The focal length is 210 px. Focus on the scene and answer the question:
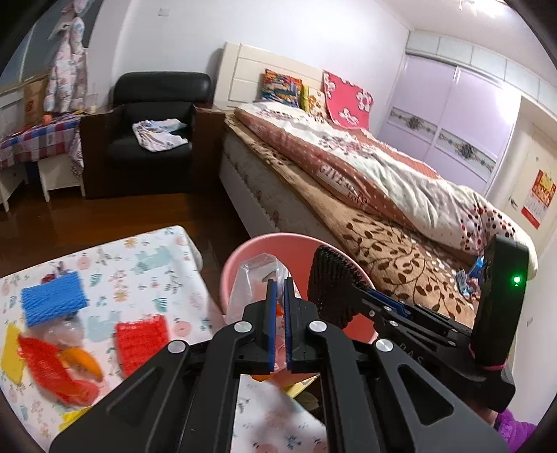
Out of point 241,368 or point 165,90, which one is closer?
point 241,368

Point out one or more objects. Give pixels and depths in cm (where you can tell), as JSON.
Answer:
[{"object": "blue foam net", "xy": [54, 300]}, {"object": "bed", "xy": [383, 195], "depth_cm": 51.2}, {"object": "red foam net", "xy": [141, 343]}, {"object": "clear plastic wrapper", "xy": [254, 279]}, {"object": "printed cloth", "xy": [146, 258], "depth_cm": 27.0}, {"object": "black armchair", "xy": [153, 115], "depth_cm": 118.0}]

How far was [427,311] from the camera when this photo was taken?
6.29 inches

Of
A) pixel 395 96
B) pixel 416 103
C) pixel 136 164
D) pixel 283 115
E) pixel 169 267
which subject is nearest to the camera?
pixel 169 267

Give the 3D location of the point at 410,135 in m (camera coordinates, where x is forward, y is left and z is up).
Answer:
(2.232, -1.730, 1.242)

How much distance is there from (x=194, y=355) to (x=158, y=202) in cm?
129.9

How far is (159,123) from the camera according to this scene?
113.5 cm

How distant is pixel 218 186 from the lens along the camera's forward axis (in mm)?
1359

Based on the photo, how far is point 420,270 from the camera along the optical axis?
1.312 ft

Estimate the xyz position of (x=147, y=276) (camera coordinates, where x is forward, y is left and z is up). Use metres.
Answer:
(0.249, 0.182, -0.064)

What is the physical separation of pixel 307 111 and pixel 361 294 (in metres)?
1.891

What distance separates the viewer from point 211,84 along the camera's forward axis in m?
1.424

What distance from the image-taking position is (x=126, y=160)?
0.926m

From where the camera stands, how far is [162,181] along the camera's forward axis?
1.132m

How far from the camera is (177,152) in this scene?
41.57 inches

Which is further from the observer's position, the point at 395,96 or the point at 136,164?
the point at 395,96

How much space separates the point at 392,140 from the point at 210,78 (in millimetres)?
2409

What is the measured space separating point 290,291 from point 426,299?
37.8 centimetres
